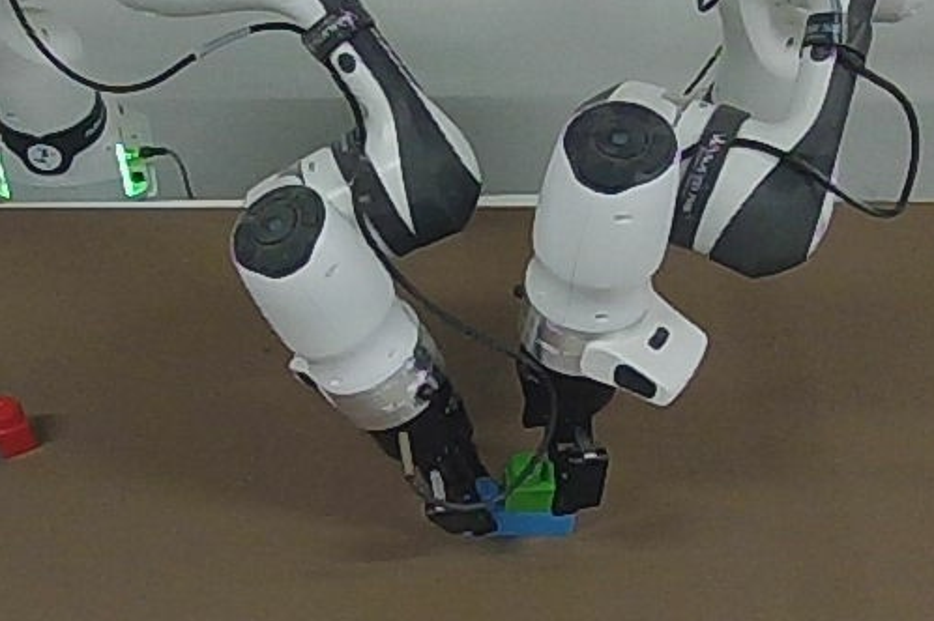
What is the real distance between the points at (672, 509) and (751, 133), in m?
0.381
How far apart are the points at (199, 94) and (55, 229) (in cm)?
75.9
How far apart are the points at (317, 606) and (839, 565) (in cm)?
45.0
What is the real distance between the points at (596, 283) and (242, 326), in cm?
49.7
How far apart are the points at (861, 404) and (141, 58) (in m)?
1.267
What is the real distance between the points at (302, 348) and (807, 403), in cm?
54.7
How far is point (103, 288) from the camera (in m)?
1.166
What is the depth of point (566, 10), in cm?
178.3
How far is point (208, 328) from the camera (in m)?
1.138
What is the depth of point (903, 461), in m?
1.054
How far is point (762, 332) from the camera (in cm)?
114.6
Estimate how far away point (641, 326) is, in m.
0.790
